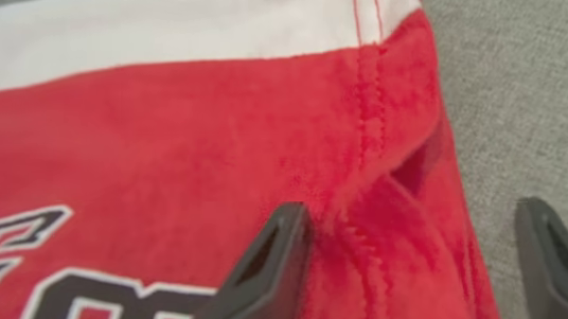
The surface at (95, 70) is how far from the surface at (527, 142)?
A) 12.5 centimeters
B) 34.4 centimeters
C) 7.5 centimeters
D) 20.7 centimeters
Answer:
A
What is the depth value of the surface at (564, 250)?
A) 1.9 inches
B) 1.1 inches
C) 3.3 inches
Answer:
C
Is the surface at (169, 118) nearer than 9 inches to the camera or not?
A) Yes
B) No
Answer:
A
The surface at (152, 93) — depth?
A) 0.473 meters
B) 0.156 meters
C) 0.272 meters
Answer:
B
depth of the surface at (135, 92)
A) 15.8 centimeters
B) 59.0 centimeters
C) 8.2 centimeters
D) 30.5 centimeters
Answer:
A
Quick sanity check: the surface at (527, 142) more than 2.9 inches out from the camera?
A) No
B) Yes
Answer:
B
